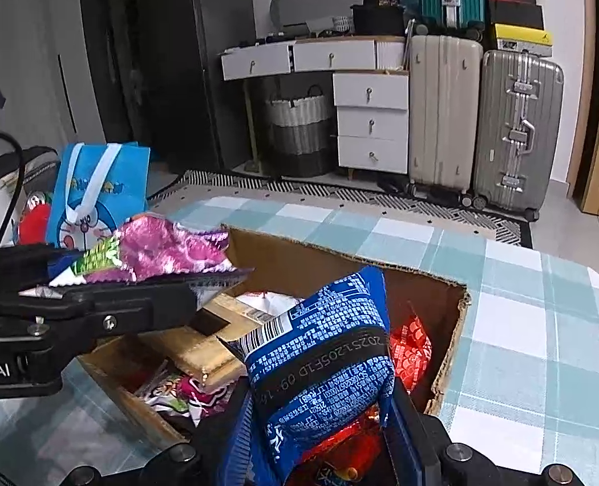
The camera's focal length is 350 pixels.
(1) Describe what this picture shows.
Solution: Black robot grippers hold shiny packets by an open cardboard box on a checked tablecloth, with a white desk and suitcases in the background.
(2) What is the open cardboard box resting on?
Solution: The box is on a table covered with a checked cloth.
(3) Work out how far the blue snack bag at pixel <326, 358> is from the blue cartoon gift bag at pixel <97, 198>.
Solution: 24.5in.
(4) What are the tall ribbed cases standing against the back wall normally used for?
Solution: Carrying belongings when travelling
(5) Given 3.6in, is the spot at <598, 432> nearer the camera than that?
Solution: No.
(6) I wonder if the spot at <51, 156> is further away from the camera than the spot at <122, 33>.
Solution: No.
(7) in the picture how much farther away the blue cartoon gift bag at pixel <97, 198> is than the blue snack bag at pixel <326, 358>
Solution: 18.4in.
